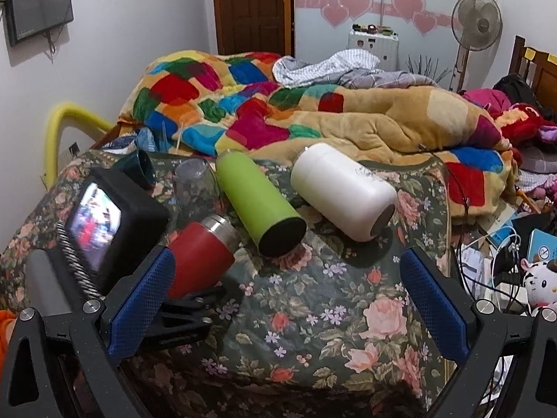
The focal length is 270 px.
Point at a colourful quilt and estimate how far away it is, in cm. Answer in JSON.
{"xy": [212, 103], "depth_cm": 89.9}
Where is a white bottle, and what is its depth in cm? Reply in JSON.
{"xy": [354, 199], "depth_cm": 30.5}
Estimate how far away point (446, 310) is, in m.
0.073
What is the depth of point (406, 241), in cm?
34.6
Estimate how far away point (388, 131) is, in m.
0.672
